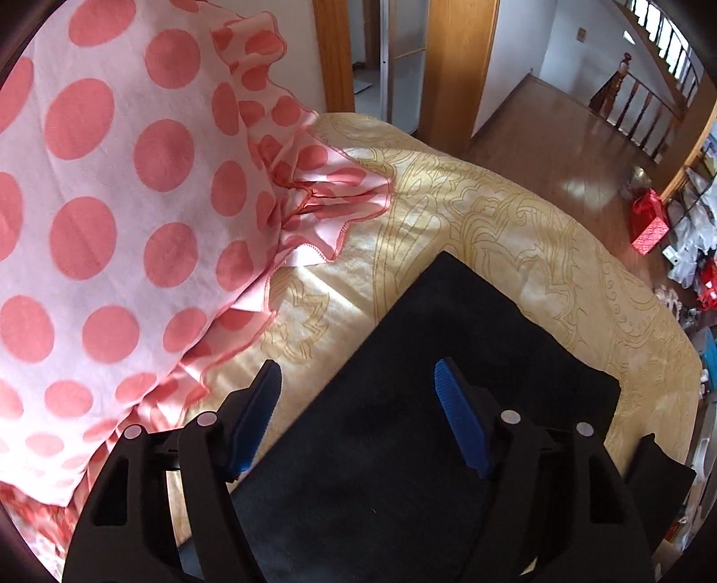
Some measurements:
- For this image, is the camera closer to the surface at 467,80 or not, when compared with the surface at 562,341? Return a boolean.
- false
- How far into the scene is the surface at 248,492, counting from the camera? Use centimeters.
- approximately 10.5 centimetres
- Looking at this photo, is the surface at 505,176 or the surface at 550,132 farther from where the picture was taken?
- the surface at 550,132
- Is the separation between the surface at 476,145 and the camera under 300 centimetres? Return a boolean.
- true
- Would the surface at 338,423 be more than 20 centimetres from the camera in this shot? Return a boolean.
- false
